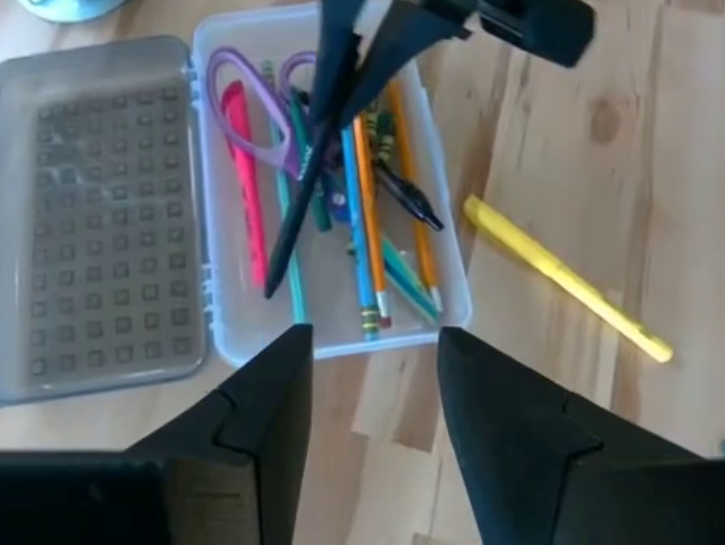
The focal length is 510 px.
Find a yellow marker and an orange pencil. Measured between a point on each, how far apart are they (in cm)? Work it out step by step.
Yellow marker: pixel (486, 219), depth ≈ 29.5 cm
Orange pencil: pixel (368, 182), depth ≈ 29.0 cm
Gap in the image plane ≈ 7.1 cm
Depth gap = 29.5 − 29.0 = 0.5 cm
Total distance = √(gap in the image plane² + depth gap²) = √(7.1² + 0.5²) = 7.1 cm
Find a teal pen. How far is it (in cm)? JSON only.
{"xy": [293, 276], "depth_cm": 29.6}
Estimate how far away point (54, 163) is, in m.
0.333
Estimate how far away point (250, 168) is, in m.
0.316
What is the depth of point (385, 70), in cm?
24.5
